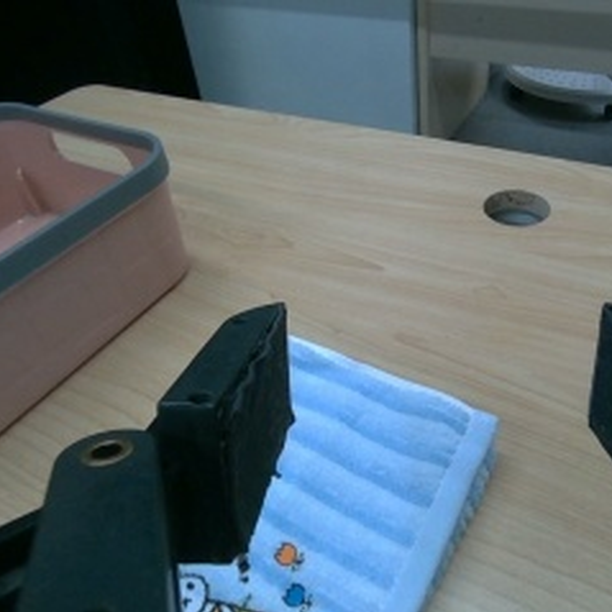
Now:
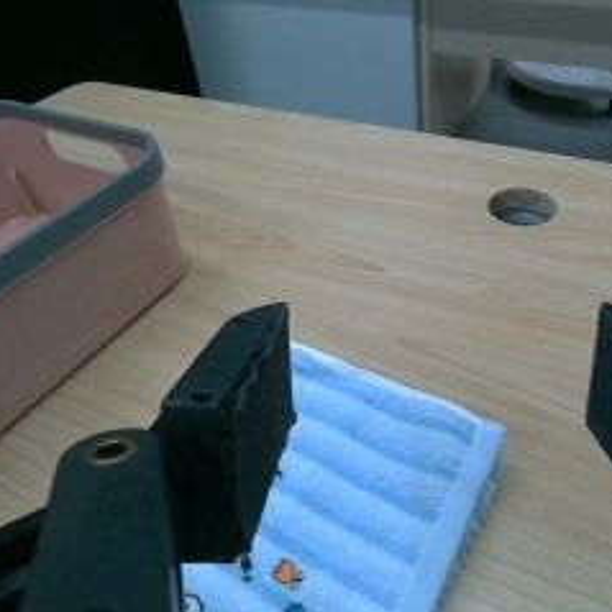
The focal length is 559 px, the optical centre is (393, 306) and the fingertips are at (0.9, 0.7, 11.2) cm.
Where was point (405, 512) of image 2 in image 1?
[401, 497]
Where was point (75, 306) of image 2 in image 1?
[82, 302]
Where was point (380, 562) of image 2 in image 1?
[377, 544]
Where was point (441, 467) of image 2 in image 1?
[436, 455]
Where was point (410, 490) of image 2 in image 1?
[407, 477]
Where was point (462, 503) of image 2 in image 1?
[456, 489]
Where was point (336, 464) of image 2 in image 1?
[335, 453]
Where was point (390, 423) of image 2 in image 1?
[387, 414]
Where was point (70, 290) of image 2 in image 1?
[78, 287]
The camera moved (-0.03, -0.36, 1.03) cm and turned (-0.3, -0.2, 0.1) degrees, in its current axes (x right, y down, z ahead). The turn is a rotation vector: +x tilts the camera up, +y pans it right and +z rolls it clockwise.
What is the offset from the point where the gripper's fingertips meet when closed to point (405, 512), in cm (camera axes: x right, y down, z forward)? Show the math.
Match in image 1: (401, 497)
Lens distortion: small
With the camera's turn undone = (401, 497) rotated by (0.3, 0.2, -0.1) degrees = (403, 494)
Disparity in y = 494 − 512 = -18 px
Pixels from centre = 494 − 306 = 188 px
Depth = (focal length × move down − pixels from centre × move ahead) / disparity = (559 × (-0.36) − 188 × 1.03) / (-18) = (-201.24 − 193.64) / (-18) = -394.88 / (-18) = 21.9 cm
Right of the camera = (x − centre x) × depth / focal length = (405 − 393) × 21.9 / 559 = 0.5 cm
Down from the camera = (y − centre y) × depth / focal length = (512 − 306) × 21.9 / 559 = 8.1 cm
Offset = (right, down, depth) − fingertips = (0.5, 8.1, 21.9) − (0.9, 0.7, 11.2) = (-0.4, 7.4, 10.7) cm
Would closing now pinch that exact spot? no
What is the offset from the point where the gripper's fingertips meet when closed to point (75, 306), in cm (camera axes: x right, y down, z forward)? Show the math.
Match in image 1: (82, 302)
Lens distortion: small
With the camera's turn undone = (82, 302) rotated by (0.3, 0.2, -0.1) degrees = (85, 300)
Disparity in x = 85 − 75 = 10 px
Pixels from centre = 85 − 393 = -308 px
Depth = (focal length × move right − pixels from centre × move ahead) / disparity = (559 × (-0.03) − (-308) × 1.03) / 10 = (-16.77 − (-317.24)) / 10 = 300.47 / 10 = 30.0 cm
Right of the camera = (x − centre x) × depth / focal length = (75 − 393) × 30.0 / 559 = -17.1 cm
Down from the camera = (y − centre y) × depth / focal length = (306 − 306) × 30.0 / 559 = 0.0 cm
Offset = (right, down, depth) − fingertips = (-17.1, 0.0, 30.0) − (0.9, 0.7, 11.2) = (-18.0, -0.7, 18.8) cm
Would closing now pinch that exact spot? no
